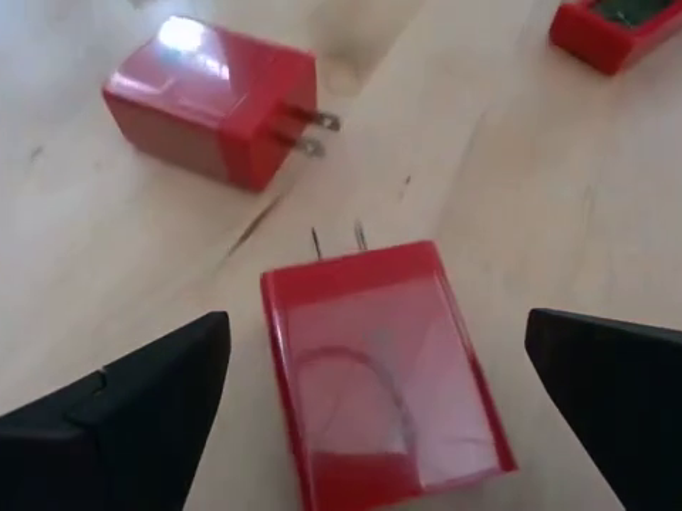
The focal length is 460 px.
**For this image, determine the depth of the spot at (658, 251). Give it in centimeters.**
about 15.1 cm

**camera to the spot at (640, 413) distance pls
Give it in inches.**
about 2.9 in

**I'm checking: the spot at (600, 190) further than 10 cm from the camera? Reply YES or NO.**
YES

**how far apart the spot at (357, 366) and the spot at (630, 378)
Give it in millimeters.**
about 53 mm

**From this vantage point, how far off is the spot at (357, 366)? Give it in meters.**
about 0.104 m

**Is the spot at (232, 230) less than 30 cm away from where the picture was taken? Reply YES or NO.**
YES

